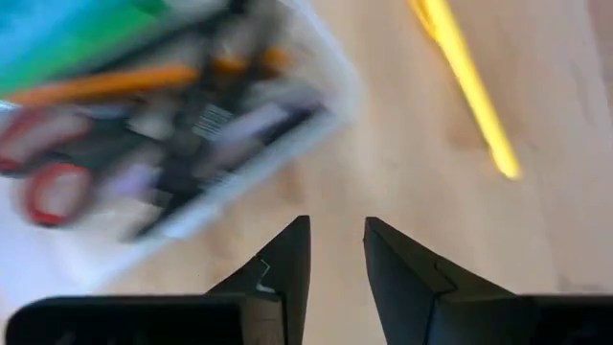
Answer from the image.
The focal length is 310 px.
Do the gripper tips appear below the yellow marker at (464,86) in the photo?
yes
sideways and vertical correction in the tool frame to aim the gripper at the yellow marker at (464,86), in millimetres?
85 millimetres right; 42 millimetres up
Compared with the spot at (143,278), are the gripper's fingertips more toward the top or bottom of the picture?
top
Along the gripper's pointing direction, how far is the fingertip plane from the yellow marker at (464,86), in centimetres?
10.2 centimetres
